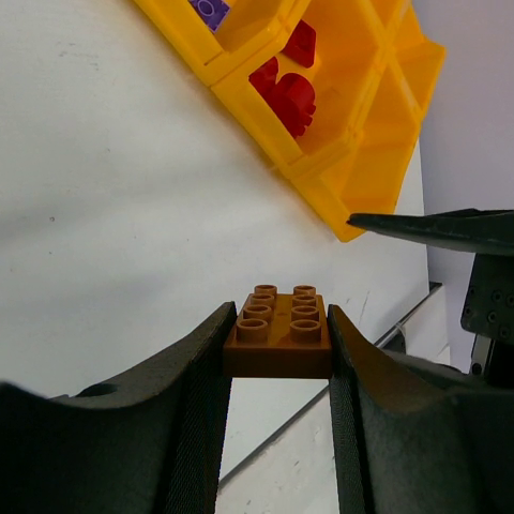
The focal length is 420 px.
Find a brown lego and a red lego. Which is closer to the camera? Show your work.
Brown lego: pixel (278, 339), depth ≈ 12.2 cm
Red lego: pixel (300, 48), depth ≈ 42.3 cm
Compare the depths: 12.2 < 42.3
Answer: brown lego
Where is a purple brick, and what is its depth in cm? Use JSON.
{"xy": [211, 18], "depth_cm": 32.5}
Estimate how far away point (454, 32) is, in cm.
65.7
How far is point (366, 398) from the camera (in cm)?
7.0
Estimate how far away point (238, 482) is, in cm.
42.3
